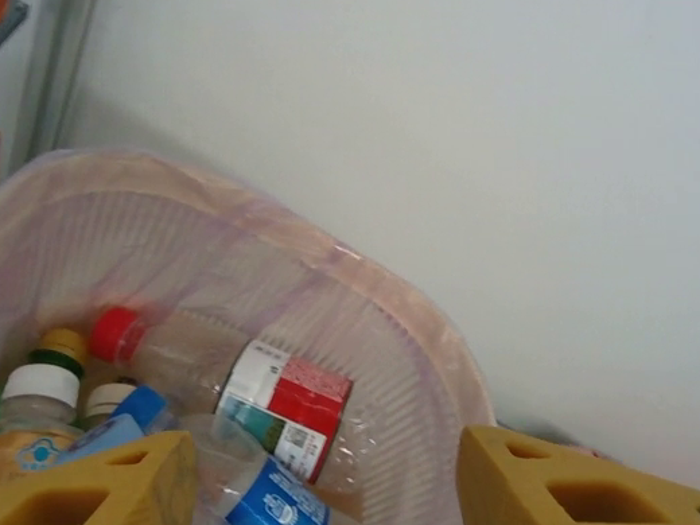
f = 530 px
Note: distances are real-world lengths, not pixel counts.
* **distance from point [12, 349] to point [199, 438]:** 0.11 m
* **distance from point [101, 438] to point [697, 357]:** 0.69 m
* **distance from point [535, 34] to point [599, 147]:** 0.13 m
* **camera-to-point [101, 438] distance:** 0.21 m
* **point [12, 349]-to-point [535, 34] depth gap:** 0.19 m
